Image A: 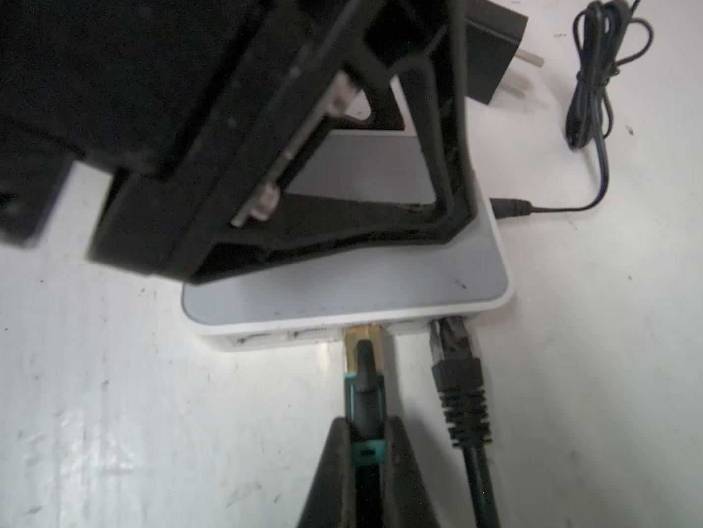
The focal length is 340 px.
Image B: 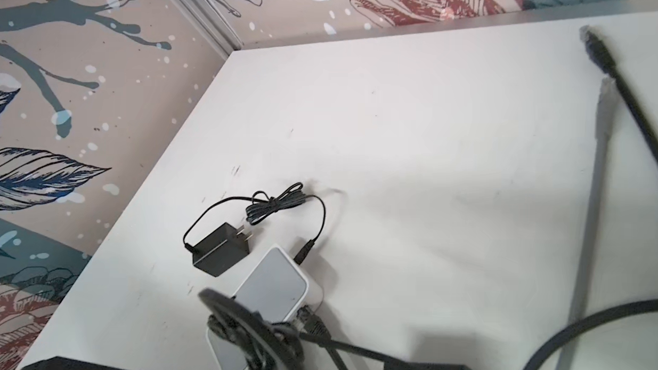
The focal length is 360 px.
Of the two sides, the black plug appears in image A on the right.
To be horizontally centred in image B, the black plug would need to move right.
